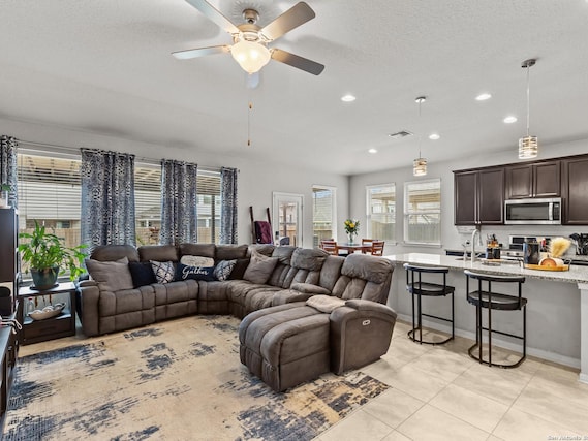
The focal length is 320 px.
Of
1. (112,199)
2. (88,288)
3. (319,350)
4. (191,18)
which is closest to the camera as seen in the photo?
(191,18)

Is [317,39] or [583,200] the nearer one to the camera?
[317,39]

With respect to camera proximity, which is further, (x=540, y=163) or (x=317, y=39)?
(x=540, y=163)

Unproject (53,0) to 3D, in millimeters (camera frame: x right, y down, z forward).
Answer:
(-1542, -1413, 2106)

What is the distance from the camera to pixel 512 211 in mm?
5187

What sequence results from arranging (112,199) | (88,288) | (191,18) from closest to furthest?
(191,18) → (88,288) → (112,199)

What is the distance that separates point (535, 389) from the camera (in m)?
2.48

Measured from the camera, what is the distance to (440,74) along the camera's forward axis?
3010 mm

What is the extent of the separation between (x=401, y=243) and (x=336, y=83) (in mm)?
4907

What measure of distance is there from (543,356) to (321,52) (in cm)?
353

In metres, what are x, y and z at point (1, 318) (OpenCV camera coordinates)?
(-2.23, 0.75, 2.52)

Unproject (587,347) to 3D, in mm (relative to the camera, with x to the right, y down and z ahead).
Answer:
(2458, 1063, 2573)

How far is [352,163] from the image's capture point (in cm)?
722

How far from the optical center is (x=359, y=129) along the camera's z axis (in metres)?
4.89

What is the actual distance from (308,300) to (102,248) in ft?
9.94

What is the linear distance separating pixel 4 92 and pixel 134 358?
3136mm

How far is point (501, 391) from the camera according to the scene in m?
2.47

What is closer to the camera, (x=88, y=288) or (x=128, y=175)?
(x=88, y=288)

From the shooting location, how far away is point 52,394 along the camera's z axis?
8.58 ft

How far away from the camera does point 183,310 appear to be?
452 centimetres

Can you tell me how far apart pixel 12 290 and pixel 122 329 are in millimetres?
1500

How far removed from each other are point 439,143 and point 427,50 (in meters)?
3.20

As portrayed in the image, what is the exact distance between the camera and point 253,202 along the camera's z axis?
6517mm
